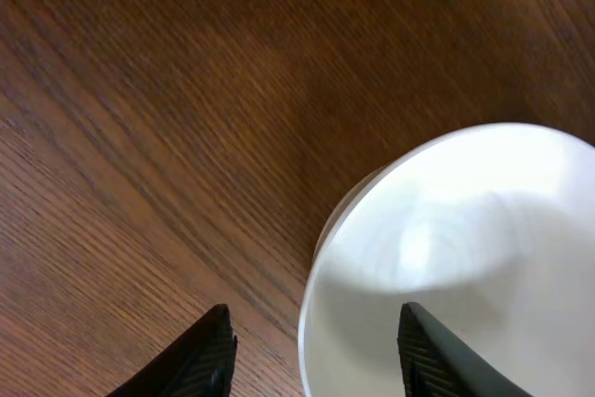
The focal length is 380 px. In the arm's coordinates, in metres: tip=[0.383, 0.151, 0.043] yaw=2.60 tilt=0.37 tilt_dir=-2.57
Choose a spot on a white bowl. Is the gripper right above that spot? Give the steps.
White bowl: pixel (495, 230)
Where the gripper would land: (294, 258)
Gap right in the picture ≈ 0.085 m
Gap up in the picture ≈ 0.009 m
Picture right, in the arm's axes = (cos(yaw), sin(yaw)) = (cos(2.60), sin(2.60)) = (-0.857, 0.516)
Picture up, in the arm's axes = (-sin(yaw), cos(yaw)) = (-0.516, -0.857)
Move = gap right × picture right + gap up × picture up = 0.085 × (-0.857, 0.516) + 0.009 × (-0.516, -0.857) = (-0.077, 0.036) m
Target = tip + move = (0.383, 0.151) + (-0.077, 0.036) = (0.306, 0.187) m
Length of the move = √((-0.077)² + 0.036²) = 0.085 m
Lined up (within 0.02 m)? 0.085 ≥ 0.02, so no
